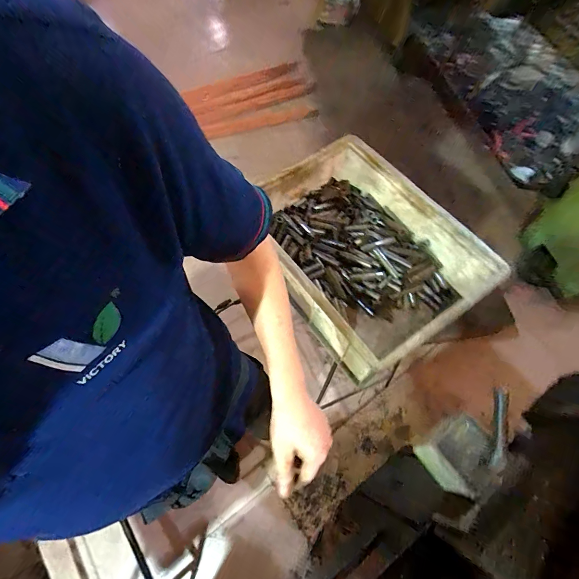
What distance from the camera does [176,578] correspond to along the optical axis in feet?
3.44

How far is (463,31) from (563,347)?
1.83 meters

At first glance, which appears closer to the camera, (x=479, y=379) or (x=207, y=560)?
(x=207, y=560)

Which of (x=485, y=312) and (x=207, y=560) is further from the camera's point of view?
(x=485, y=312)

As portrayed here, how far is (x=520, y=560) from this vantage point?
1.214 feet

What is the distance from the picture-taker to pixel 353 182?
83.7 cm

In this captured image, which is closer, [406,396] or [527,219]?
[406,396]

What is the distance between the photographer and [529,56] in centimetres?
161.7

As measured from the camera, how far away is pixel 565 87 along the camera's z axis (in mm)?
1639

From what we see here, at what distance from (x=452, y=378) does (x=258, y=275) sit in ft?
4.05

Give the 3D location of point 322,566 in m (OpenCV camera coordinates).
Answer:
(0.105, 0.886, 1.042)

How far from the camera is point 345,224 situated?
0.74 metres

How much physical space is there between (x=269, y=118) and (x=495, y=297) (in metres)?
1.94

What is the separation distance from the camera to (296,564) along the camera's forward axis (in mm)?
1056

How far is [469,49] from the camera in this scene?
6.312 feet

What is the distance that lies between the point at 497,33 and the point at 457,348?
1668 mm

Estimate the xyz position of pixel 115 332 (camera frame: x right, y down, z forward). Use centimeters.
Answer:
(-10.4, 2.6, 19.5)

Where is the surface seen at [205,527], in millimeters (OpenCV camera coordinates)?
(-293, 826, 1131)

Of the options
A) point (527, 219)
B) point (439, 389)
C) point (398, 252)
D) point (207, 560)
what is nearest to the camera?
point (398, 252)

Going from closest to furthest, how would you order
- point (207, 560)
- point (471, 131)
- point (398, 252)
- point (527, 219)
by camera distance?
point (398, 252) → point (207, 560) → point (527, 219) → point (471, 131)

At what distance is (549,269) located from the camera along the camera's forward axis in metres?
1.52

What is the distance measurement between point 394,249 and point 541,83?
70.06 inches

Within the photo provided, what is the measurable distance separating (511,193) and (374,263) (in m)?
1.28
